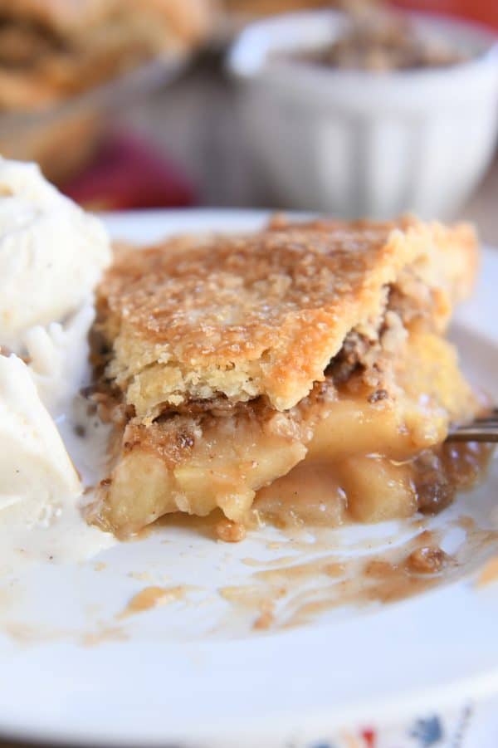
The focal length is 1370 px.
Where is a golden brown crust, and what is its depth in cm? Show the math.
Position in the image: (266, 304)
Edges: (110, 344), (472, 254)
Apparent span = sqrt((472 - 110)**2 + (344 - 254)**2) = 373 px
Physical span ~ 10.1 cm
Distance from the camera = focal length * physical span / apparent span = 1370 * 10.1 / 373 = 37.1 cm
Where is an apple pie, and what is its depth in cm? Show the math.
Position in the image: (283, 373)
Edges: (100, 413), (446, 339)
Apparent span = sqrt((446 - 100)**2 + (413 - 339)**2) = 354 px
Physical span ~ 9.2 cm
Distance from the camera = focal length * physical span / apparent span = 1370 * 9.2 / 354 = 35.6 cm
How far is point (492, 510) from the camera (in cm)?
35.4
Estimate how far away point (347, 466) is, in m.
0.360
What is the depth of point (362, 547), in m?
0.344
